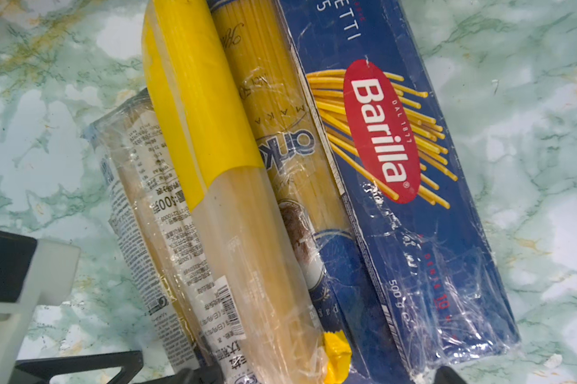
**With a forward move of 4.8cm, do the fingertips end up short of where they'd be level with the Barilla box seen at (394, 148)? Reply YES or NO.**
YES.

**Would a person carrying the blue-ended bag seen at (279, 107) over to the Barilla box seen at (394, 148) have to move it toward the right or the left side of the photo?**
right

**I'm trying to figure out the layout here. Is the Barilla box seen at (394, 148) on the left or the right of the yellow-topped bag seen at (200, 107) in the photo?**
right

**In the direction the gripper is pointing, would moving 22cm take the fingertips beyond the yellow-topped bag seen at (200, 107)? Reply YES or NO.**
YES.

